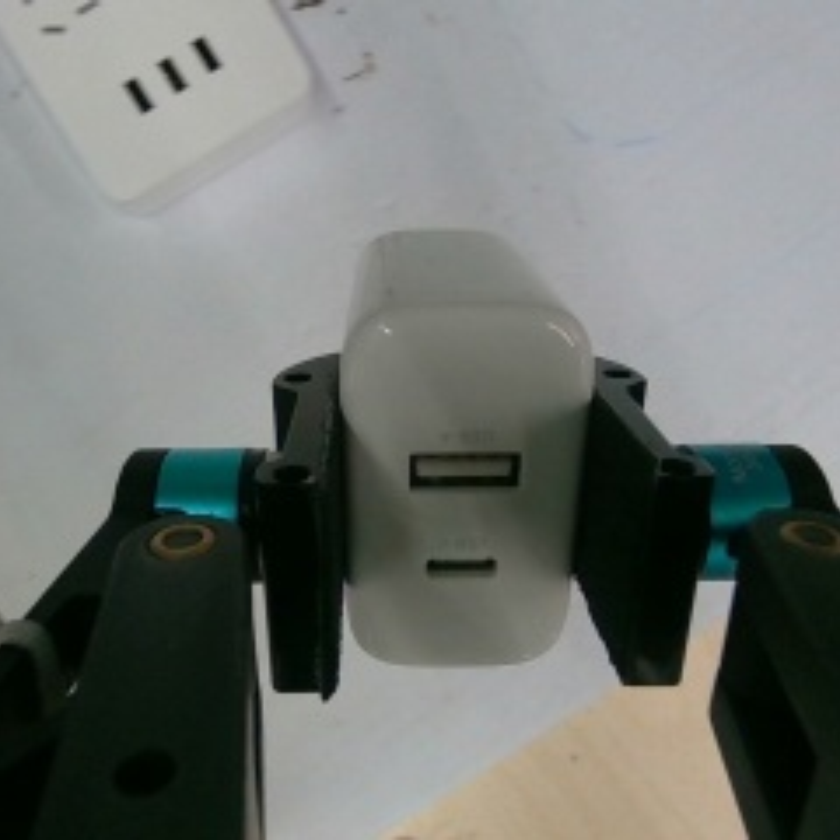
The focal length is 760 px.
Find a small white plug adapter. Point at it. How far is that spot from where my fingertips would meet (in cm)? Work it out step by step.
Where the fingertips would meet: at (437, 463), depth ≈ 11.2 cm
Small white plug adapter: at (467, 358), depth ≈ 9.3 cm
Ahead = object depth − fingertip depth = 9.3 − 11.2 = -1.9 cm
Right of the fingertips ≈ 0.2 cm
Down from the fingertips ≈ -1.4 cm
Straight-line distance = √(ahead² + right² + down²) = √((-1.9)² + 0.2² + (-1.4)²) = 2.4 cm
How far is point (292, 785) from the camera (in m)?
0.323
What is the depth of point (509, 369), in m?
0.093
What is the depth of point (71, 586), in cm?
7.8
